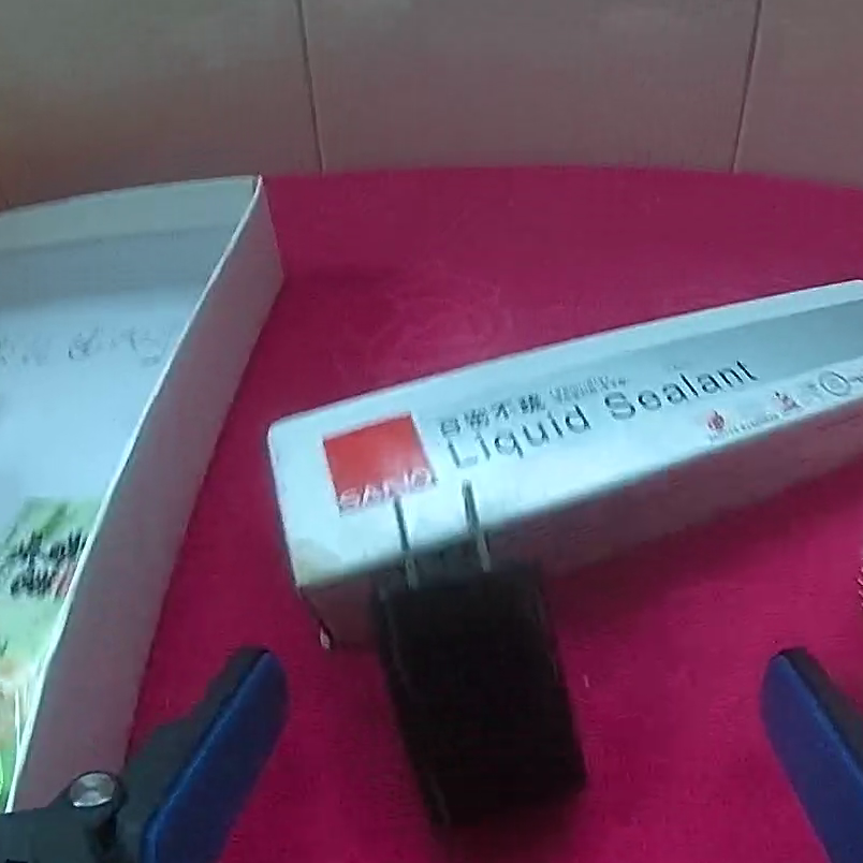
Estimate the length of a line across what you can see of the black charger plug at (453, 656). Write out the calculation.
Actual span ≈ 3.0 cm
Endpoints: (385, 674), (552, 632)
Apparent span = √((552 − 385)² + (674 − 632)²) = 172 px
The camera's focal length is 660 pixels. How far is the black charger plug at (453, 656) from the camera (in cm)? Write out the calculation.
Depth = focal length × actual span / apparent span = 660 × 3.0 / 172 = 11.5 cm
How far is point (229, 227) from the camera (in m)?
0.223
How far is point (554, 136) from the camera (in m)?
0.288
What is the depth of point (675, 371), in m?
0.152
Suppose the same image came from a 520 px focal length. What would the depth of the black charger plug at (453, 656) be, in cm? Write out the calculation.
Depth = focal length × actual span / apparent span = 520 × 3.0 / 172 = 9.1 cm
